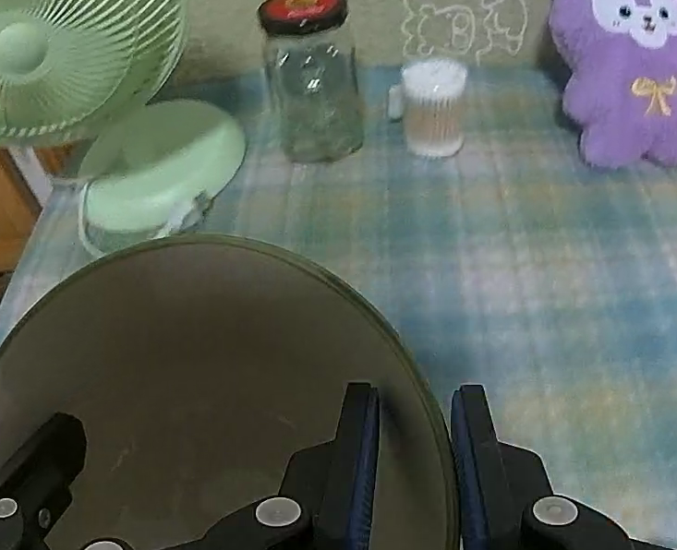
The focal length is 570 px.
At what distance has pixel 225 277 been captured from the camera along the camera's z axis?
0.467ft

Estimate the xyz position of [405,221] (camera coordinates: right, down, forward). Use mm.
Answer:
(52, -41, 441)

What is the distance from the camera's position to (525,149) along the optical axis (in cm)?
47.9

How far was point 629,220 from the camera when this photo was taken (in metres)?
0.415

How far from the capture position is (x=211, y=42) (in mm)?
549

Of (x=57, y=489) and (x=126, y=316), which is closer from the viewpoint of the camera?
(x=57, y=489)

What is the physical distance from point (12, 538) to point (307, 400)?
0.278 feet

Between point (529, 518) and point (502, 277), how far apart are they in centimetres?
33.6

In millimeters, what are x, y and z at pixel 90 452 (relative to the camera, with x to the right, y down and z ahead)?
(-75, 52, 152)

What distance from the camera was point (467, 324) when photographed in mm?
377

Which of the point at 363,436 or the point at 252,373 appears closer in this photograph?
the point at 363,436

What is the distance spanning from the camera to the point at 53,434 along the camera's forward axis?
0.137 m

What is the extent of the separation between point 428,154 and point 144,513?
0.396 m

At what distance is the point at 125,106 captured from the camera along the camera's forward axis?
0.374m

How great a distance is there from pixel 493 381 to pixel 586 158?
9.10 inches

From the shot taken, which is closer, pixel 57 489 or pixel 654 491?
pixel 57 489

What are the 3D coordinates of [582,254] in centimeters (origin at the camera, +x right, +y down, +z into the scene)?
(18.3, -1.5, 40.1)

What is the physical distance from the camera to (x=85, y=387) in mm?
151

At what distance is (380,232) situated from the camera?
43.8cm

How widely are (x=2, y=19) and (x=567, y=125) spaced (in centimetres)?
47.5

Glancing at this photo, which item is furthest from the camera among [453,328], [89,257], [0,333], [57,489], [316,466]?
[89,257]

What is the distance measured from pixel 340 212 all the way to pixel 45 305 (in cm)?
33.4

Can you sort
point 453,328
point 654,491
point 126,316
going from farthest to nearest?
point 453,328
point 654,491
point 126,316
